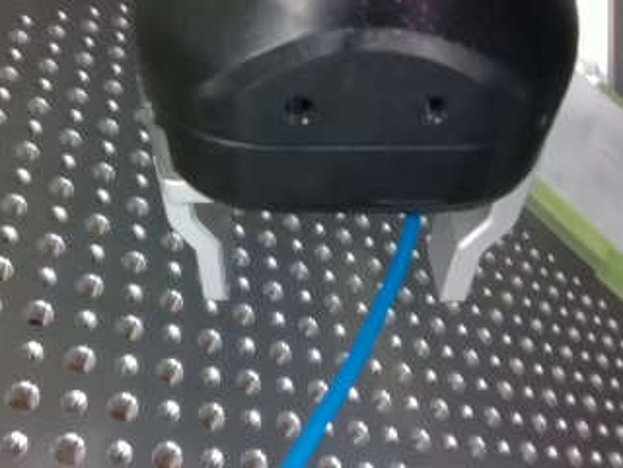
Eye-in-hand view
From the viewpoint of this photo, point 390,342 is 9.9in away.
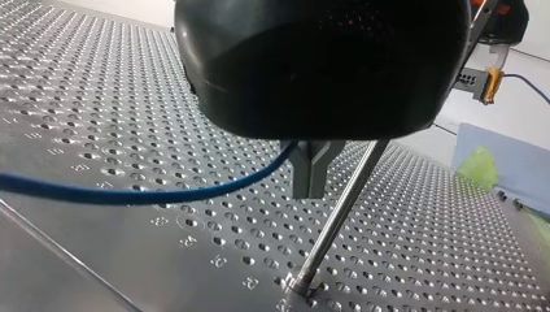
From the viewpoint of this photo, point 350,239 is 11.4in away.
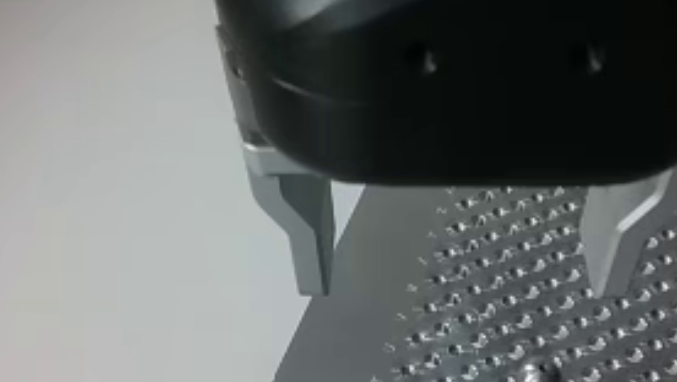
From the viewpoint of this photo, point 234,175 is 18.9in away.
